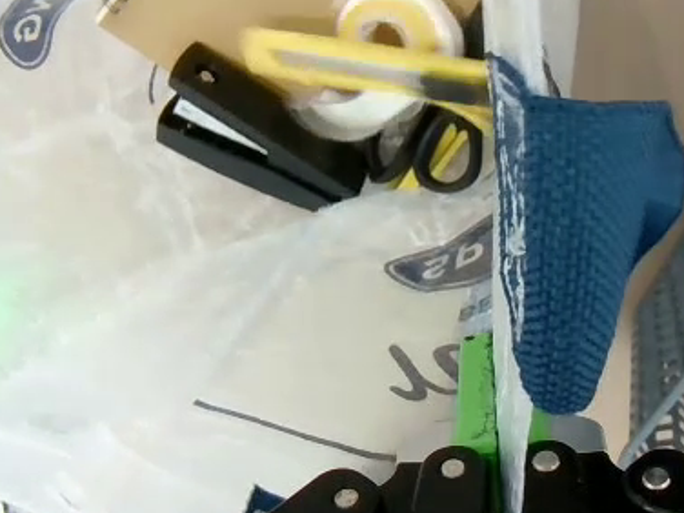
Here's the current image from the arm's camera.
Depth estimate for pixel x=50, y=150, please. I need it in centimetres. Roughly is fine. Number only.
42
distance camera pixel x=184, y=17
I need it in centimetres. Roughly is fine. Number only.
32
How far away from the viewer does pixel x=321, y=204 sit, in centimetres? Roughly is fine. Number only.
35
Between pixel x=50, y=150 and pixel x=453, y=139, what's the distance, in centimetres? Roughly is fine. Number only.
28
